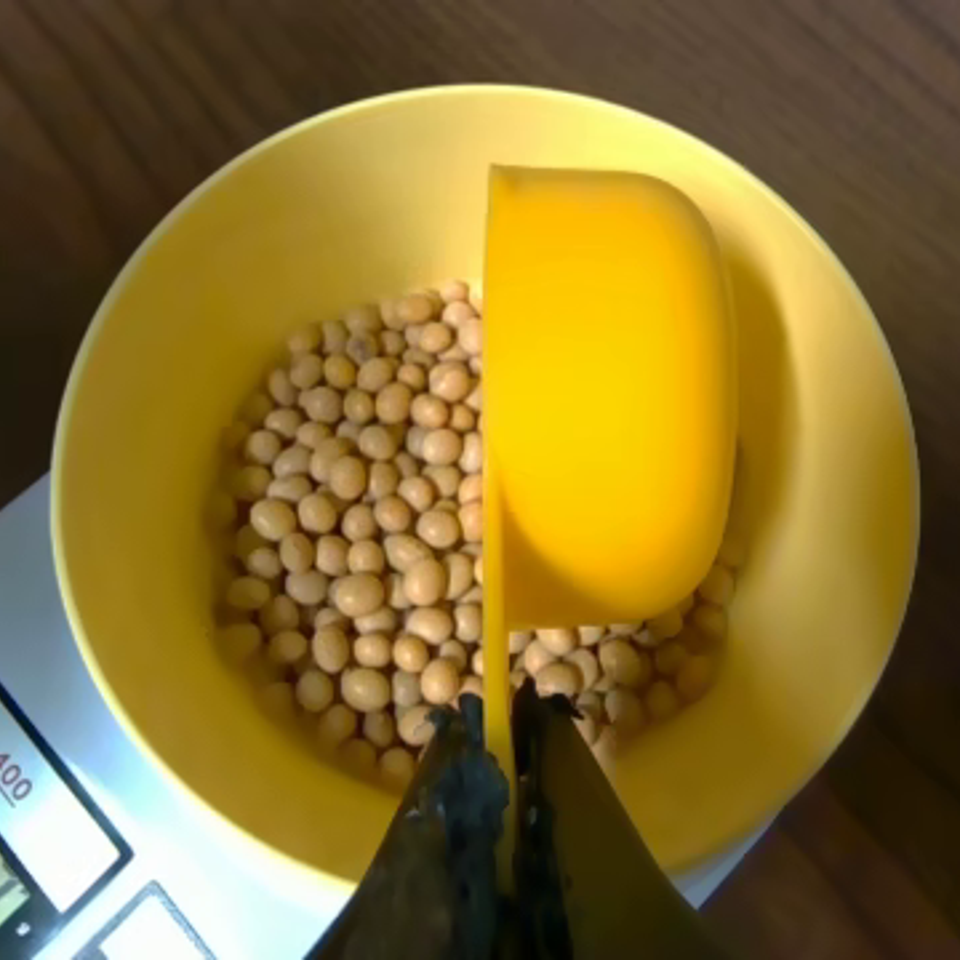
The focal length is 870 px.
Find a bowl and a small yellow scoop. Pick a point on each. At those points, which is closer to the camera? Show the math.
Bowl: at (337, 222), depth ≈ 14.9 cm
Small yellow scoop: at (609, 372), depth ≈ 9.2 cm
Depths: 9.2 < 14.9
Answer: small yellow scoop
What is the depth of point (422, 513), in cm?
15.1
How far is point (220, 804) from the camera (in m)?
0.107
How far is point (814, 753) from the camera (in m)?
0.109
